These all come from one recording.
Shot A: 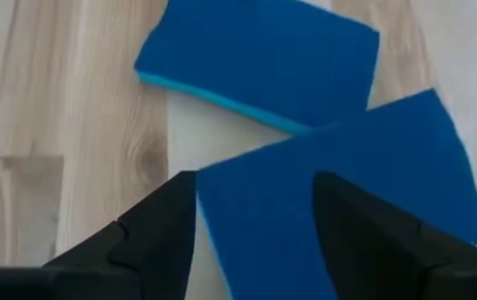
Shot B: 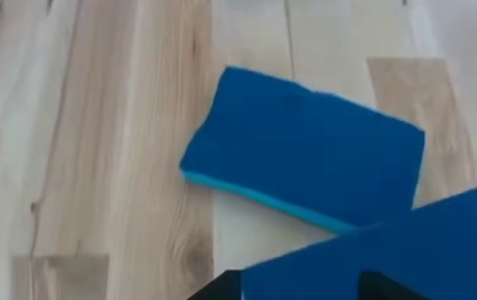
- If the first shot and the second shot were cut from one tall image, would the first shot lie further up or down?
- down
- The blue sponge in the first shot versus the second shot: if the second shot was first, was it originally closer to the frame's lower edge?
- yes
